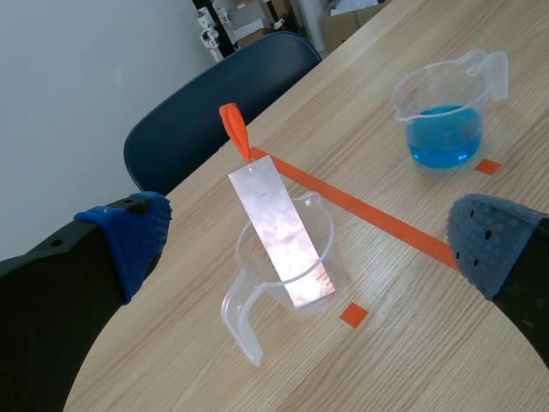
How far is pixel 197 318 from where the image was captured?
1.300 feet

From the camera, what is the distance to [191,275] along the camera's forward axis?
0.44 metres

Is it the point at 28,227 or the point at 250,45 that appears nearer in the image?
the point at 250,45

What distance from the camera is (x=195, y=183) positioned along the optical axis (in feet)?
1.89

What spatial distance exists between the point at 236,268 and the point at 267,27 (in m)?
2.07

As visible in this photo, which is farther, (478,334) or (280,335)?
(280,335)

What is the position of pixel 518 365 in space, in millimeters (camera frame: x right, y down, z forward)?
(180, 118, 249)

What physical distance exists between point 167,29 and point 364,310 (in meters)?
1.62

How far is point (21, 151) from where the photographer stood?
99.1 cm

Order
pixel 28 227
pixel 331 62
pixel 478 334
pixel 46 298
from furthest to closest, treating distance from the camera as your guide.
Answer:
pixel 28 227 > pixel 331 62 > pixel 478 334 > pixel 46 298

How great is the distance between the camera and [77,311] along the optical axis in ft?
0.25

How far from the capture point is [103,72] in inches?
48.79

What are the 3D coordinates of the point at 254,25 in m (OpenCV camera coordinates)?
(-0.126, -1.143, 2.206)

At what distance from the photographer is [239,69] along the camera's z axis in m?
0.69

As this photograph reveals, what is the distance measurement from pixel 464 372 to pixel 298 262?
16.3 cm

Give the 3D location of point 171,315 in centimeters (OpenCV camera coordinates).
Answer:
(-12.5, 13.2, 41.4)

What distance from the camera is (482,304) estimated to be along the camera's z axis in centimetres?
28.5

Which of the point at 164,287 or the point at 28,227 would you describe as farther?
the point at 28,227

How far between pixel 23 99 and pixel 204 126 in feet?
2.31

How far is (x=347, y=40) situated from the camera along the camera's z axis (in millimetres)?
695

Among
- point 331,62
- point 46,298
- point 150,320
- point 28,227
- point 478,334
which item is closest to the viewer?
point 46,298

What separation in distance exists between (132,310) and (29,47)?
3.315 ft

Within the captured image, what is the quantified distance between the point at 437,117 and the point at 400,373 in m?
0.23
